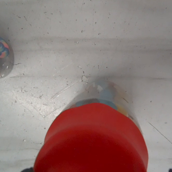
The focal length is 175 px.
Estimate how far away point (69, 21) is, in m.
0.211
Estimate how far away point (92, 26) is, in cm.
21.0
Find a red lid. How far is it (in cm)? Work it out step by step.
Location: (91, 165)
Edges: (33, 168), (147, 168)
Size in the image = 147 - 33 = 114 px
Real size ~ 5.6 cm
Depth = focal length * real size / size in the image = 175 * 5.6 / 114 = 8.6 cm
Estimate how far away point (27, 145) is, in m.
0.238
